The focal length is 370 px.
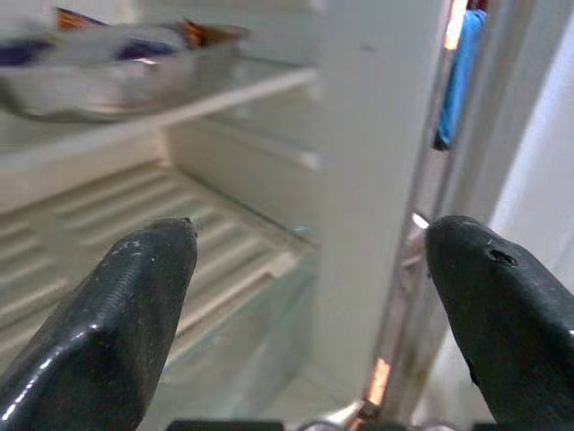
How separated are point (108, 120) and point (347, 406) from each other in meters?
0.445

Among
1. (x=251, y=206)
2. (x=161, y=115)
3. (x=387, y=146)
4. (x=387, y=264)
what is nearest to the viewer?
(x=161, y=115)

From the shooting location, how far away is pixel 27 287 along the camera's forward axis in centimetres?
30.5

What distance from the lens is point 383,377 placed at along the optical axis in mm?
430

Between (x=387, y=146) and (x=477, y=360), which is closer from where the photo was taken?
(x=477, y=360)

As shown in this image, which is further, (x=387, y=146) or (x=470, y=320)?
(x=387, y=146)

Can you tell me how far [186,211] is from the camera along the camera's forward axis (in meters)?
0.397

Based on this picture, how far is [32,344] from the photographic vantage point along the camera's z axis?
0.055 metres

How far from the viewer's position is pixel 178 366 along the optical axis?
279 millimetres

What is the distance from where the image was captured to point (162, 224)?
0.091 m

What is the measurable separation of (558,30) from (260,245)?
0.863ft

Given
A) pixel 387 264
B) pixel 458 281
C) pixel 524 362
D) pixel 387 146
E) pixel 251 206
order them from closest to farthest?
1. pixel 524 362
2. pixel 458 281
3. pixel 387 146
4. pixel 387 264
5. pixel 251 206

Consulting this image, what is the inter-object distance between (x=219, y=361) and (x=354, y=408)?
236 millimetres

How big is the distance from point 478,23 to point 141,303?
0.746ft

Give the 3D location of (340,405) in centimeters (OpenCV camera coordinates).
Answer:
(6.5, 24.3, 47.0)

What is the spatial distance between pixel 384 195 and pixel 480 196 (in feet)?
0.239

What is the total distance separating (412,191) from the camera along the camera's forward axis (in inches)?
11.13

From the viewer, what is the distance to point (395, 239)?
1.034 feet

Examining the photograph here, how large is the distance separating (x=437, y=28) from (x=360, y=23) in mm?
52

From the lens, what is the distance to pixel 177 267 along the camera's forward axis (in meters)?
0.086

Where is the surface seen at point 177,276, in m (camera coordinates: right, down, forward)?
(-0.026, 0.014, 0.086)

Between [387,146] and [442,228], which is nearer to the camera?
[442,228]

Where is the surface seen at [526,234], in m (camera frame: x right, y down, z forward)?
(0.151, 0.012, 0.233)
